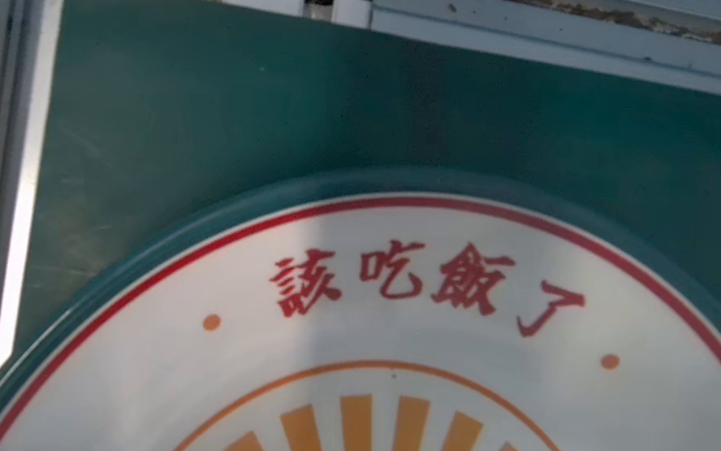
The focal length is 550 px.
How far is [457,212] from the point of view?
0.126 metres

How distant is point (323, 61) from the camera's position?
12.7 centimetres

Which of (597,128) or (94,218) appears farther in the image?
(597,128)

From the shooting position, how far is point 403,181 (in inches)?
4.84

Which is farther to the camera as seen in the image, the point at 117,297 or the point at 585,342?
the point at 585,342

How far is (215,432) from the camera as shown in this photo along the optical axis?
0.114 m

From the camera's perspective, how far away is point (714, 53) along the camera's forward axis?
0.212 metres

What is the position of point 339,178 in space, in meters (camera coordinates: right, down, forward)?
(-0.006, -0.009, 0.120)

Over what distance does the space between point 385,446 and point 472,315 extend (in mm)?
33

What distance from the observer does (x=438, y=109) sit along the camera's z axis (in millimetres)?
137

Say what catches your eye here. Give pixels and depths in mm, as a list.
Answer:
- sunburst plate (403,395): 127 mm

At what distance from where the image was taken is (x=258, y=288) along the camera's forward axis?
0.114m

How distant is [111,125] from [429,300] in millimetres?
79

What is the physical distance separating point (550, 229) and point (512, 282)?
0.54 inches

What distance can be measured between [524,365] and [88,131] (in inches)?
4.31

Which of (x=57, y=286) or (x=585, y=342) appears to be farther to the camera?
(x=585, y=342)

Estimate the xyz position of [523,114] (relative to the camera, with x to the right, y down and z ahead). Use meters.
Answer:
(0.038, -0.026, 0.144)

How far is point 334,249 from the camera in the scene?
0.119 metres
